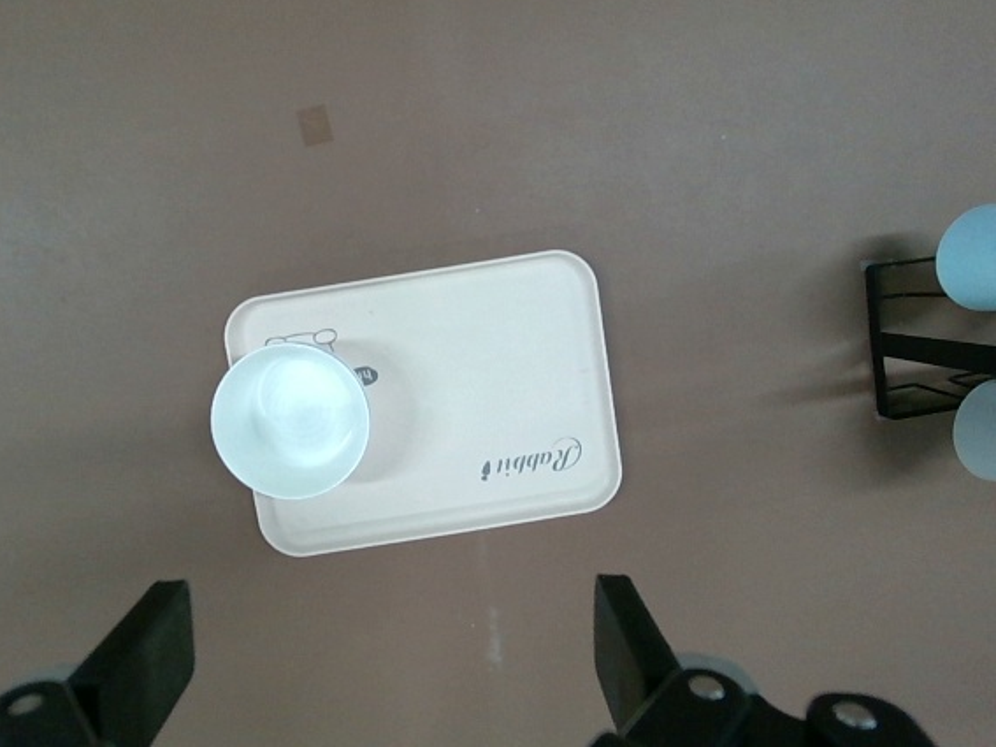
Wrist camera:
Q: Where is the white cup at [290, 420] left-right relative to the gripper fingers, and how far?
A: left by 0.110 meters
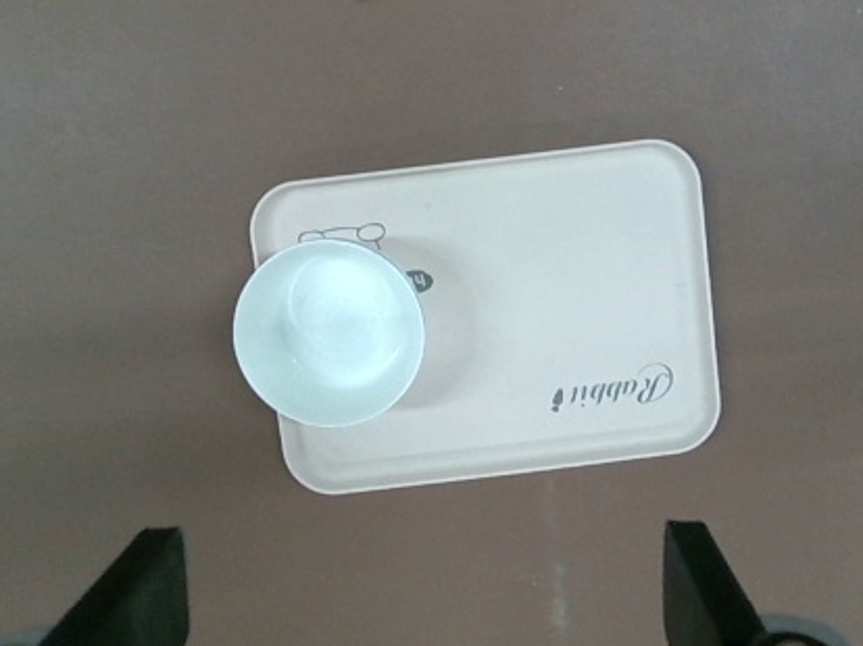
Q: Where is the white cup at [328, 319] left-right relative to the gripper fingers, and how far?
A: left by 0.091 meters
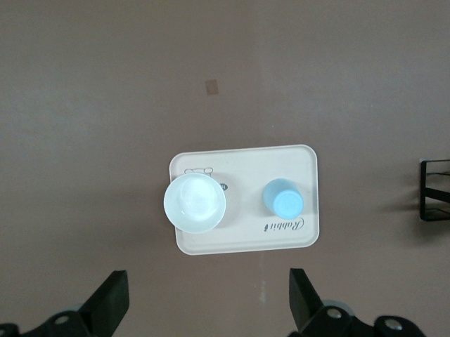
Q: Where is the tray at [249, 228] left-right relative to the gripper fingers, and how far?
A: right by 0.057 meters
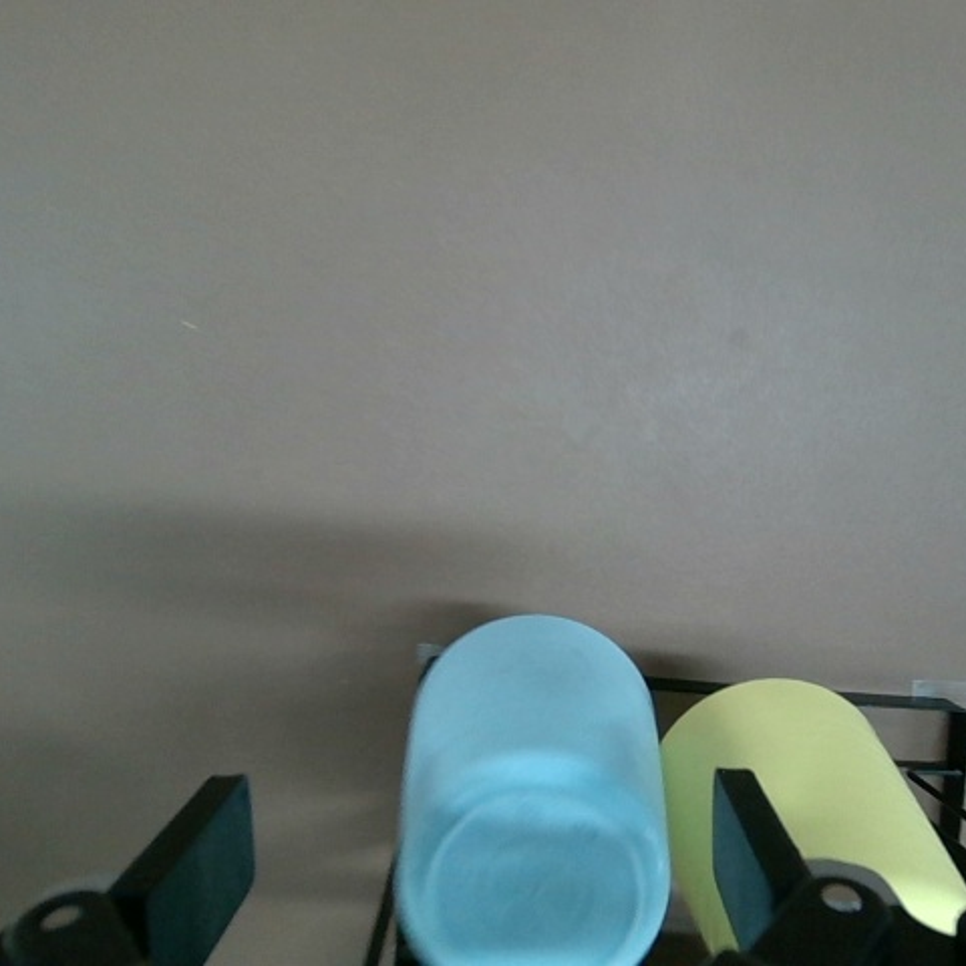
Q: Where is the blue cup at [532, 816] left-right relative to the gripper fingers, and how far?
A: right by 0.010 meters
